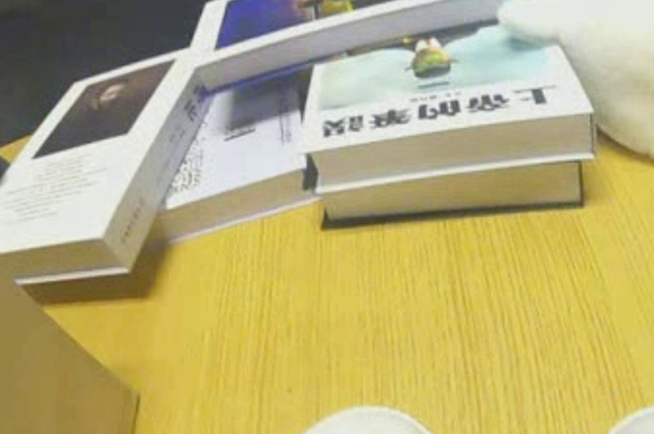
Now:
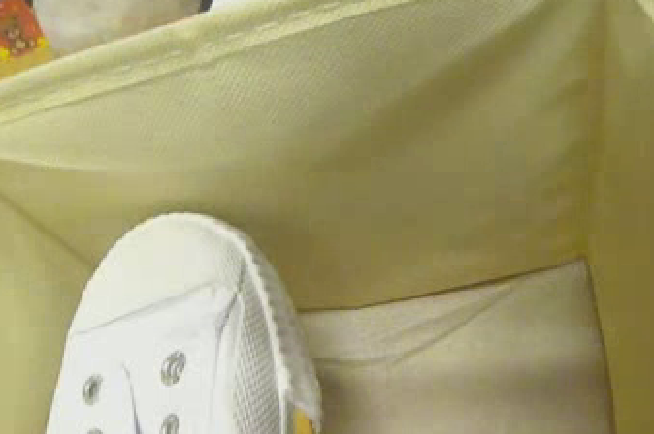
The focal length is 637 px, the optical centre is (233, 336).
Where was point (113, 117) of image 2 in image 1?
out of view
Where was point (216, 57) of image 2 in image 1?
out of view
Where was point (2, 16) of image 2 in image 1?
out of view
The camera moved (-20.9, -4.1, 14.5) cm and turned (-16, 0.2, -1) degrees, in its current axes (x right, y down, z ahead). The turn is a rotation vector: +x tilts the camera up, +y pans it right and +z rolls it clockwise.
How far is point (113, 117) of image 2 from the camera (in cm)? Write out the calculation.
Same point in image 1: out of view, so can't triangulate
Depth ≈ 16.0 cm
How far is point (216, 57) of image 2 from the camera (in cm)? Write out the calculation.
Same point in image 1: out of view, so can't triangulate
Depth ≈ 14.0 cm
